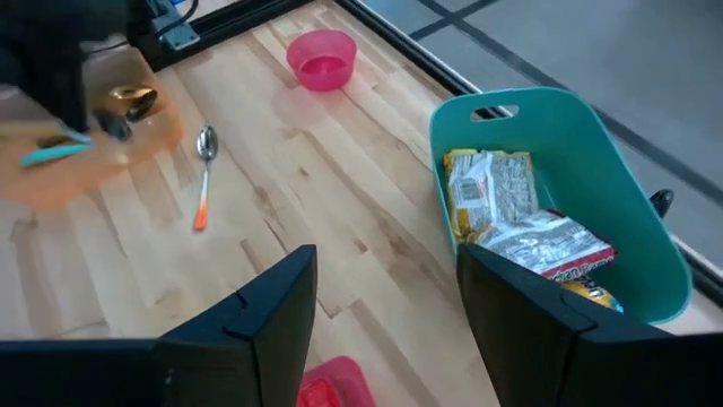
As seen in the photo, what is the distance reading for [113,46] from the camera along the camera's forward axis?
63.0cm

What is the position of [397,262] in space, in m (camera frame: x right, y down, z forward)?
(0.046, 0.076, 0.460)

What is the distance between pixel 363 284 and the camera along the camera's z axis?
0.45 m

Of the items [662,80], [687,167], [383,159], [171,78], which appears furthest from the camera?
[662,80]

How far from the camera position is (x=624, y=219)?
379 millimetres

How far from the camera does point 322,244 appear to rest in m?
0.48

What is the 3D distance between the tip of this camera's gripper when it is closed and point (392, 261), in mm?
358

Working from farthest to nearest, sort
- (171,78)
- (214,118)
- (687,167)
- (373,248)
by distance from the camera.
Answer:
1. (687,167)
2. (171,78)
3. (214,118)
4. (373,248)

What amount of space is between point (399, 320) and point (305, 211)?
0.622 feet

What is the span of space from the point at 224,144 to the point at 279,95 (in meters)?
0.13

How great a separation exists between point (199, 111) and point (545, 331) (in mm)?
652

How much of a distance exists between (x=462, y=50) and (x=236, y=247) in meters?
1.91

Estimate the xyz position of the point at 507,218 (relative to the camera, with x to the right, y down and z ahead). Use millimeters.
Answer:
(176, 21, 441)

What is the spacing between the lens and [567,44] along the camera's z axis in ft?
6.64

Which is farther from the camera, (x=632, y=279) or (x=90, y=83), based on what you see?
(x=90, y=83)

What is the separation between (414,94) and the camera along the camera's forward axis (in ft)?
2.00

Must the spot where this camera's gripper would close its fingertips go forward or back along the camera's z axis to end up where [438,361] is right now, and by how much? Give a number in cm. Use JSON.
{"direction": "forward", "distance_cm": 29.0}

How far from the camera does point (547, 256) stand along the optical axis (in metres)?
0.35

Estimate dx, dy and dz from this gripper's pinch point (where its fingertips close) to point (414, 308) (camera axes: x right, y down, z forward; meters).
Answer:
(0.052, 0.105, 0.321)

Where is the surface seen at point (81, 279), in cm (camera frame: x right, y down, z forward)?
(-35.8, 10.1, 47.0)

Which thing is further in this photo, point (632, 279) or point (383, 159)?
point (383, 159)

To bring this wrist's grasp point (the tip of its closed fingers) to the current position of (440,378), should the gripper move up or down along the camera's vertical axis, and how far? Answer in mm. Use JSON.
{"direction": "down", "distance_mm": 169}

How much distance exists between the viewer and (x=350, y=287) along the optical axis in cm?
44.7

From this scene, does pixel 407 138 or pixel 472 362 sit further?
pixel 407 138

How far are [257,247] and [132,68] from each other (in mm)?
432

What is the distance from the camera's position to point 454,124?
0.46 m

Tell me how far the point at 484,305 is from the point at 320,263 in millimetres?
388
